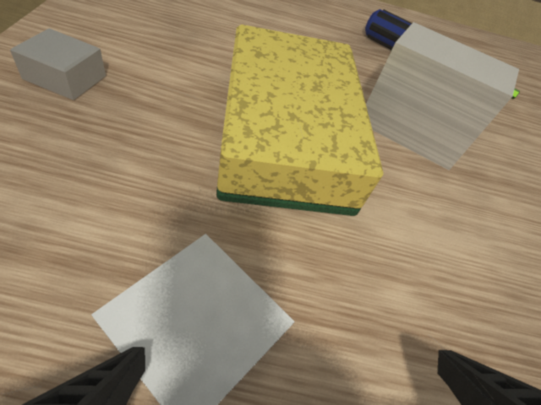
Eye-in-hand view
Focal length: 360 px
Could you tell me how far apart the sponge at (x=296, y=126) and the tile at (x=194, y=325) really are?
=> approx 98mm
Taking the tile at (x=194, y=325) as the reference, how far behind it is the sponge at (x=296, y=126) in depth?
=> Roughly 34mm farther from the camera.
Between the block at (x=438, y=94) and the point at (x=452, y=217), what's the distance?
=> I get 69mm.
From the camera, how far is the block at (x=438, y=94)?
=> 197mm.
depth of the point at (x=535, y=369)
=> Roughly 152mm.
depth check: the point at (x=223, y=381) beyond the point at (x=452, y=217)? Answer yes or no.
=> no
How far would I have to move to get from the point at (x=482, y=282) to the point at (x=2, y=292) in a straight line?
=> About 208mm, straight-line.
